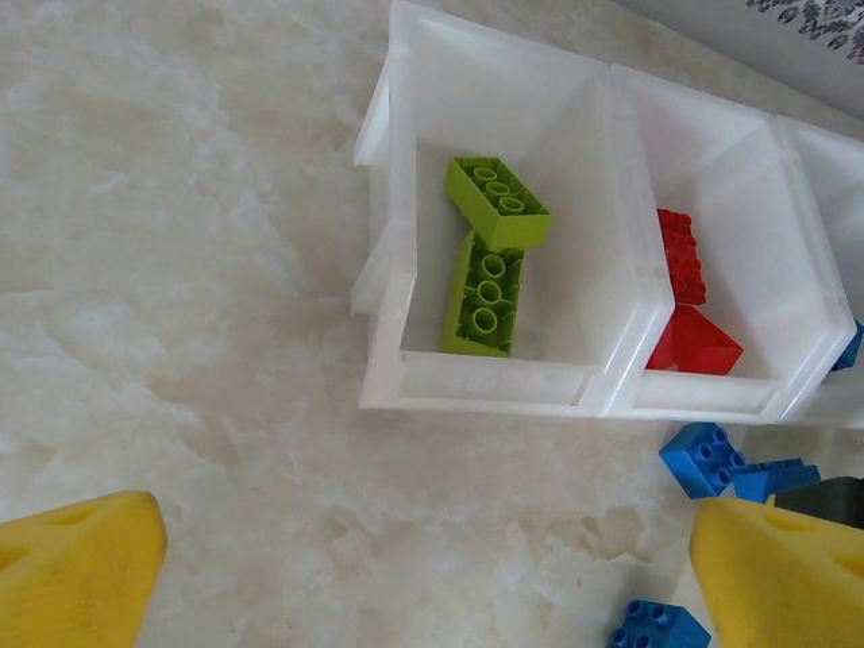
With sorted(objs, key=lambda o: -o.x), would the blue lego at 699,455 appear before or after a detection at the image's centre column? Before.
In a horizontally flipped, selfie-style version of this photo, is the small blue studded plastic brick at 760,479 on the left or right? Left.
